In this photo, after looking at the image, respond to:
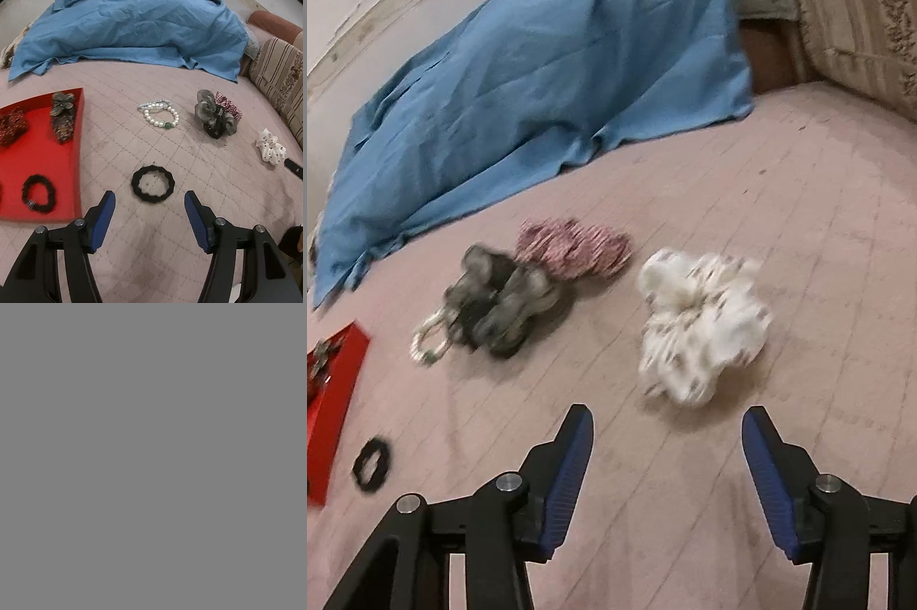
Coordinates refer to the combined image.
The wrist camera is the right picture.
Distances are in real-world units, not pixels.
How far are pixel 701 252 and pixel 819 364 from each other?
126 mm

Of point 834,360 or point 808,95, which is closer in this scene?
point 834,360

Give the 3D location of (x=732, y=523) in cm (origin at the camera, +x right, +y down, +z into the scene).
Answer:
(4.9, 9.4, 12.6)

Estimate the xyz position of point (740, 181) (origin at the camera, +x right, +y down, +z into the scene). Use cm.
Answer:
(11.7, -11.7, 30.2)

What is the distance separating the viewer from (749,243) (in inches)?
9.56

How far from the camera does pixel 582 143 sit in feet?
1.68

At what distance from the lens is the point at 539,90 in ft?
1.52

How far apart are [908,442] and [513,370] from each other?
0.818 feet

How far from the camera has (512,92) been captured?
1.524 feet

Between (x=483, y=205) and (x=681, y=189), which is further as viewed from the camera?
(x=483, y=205)

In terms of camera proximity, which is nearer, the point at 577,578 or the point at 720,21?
the point at 577,578

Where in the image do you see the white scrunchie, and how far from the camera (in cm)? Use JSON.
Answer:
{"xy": [702, 320], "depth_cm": 16.0}

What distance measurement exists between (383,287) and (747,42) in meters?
0.71

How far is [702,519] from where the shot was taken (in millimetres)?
133

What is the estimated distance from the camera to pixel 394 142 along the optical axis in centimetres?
56.3

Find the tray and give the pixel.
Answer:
(331, 413)

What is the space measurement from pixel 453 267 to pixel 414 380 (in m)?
0.17

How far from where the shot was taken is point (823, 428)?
135 mm

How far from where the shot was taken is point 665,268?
0.623 ft
